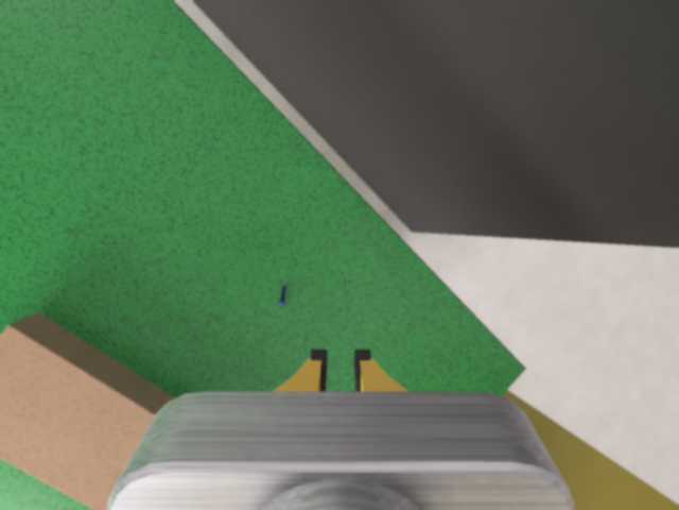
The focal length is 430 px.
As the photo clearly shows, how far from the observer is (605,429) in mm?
1430

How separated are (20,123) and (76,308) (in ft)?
0.543

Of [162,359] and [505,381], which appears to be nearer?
[162,359]

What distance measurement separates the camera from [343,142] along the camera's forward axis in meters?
1.080

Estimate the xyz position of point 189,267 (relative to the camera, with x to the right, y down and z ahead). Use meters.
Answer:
(-0.140, 0.011, 0.405)

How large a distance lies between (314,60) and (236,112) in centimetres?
46.5

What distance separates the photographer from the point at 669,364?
1458 millimetres

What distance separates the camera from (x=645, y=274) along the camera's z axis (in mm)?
1415

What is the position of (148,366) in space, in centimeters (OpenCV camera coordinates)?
(-17.8, 10.3, 40.5)

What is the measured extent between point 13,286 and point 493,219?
0.675 m

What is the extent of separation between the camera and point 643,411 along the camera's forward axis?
4.764ft

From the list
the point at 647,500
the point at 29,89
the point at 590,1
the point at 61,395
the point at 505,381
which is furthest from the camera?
the point at 647,500

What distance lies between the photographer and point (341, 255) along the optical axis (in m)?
0.430

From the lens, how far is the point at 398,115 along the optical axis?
0.719 m

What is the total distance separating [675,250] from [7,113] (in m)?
1.749

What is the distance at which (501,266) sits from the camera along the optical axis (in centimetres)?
132.0

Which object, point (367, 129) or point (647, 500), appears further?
point (367, 129)
